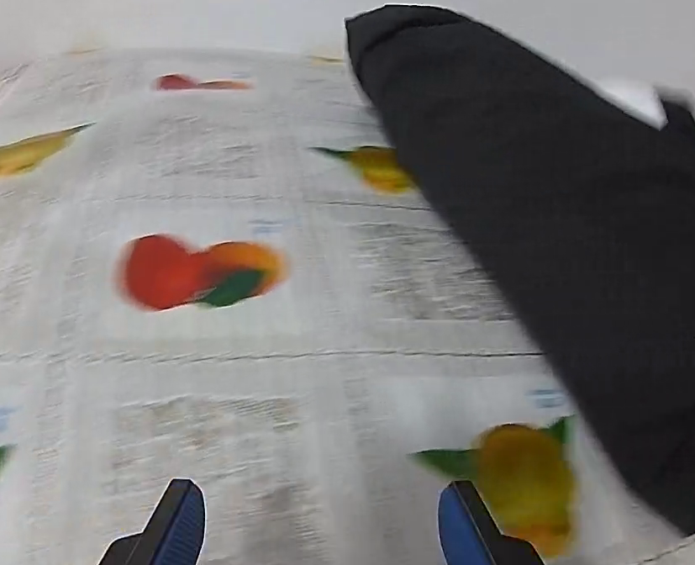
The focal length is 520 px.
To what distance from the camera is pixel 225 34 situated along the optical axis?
0.470m

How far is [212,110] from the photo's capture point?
0.362 metres

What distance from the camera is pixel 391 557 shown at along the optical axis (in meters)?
0.151

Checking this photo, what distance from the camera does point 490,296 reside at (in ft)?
0.872

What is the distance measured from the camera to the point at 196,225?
0.257 meters

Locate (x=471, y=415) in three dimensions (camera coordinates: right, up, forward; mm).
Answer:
(51, -53, 202)

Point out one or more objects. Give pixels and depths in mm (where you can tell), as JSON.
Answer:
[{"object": "black garment", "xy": [599, 245]}, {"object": "fruit-print tablecloth", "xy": [245, 362], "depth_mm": 199}]

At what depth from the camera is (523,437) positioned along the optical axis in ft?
0.654

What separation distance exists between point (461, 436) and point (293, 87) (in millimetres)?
339

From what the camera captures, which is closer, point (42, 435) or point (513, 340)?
point (42, 435)

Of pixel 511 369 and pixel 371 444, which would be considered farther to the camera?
pixel 511 369

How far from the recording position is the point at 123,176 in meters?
0.277

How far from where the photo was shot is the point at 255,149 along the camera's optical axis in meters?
0.330

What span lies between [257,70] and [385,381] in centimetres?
34.6

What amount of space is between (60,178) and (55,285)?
0.299 feet

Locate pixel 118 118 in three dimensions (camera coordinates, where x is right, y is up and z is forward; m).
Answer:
(-0.157, 0.119, 0.327)

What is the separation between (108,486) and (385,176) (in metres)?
0.255

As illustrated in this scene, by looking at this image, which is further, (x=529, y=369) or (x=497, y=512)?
(x=529, y=369)
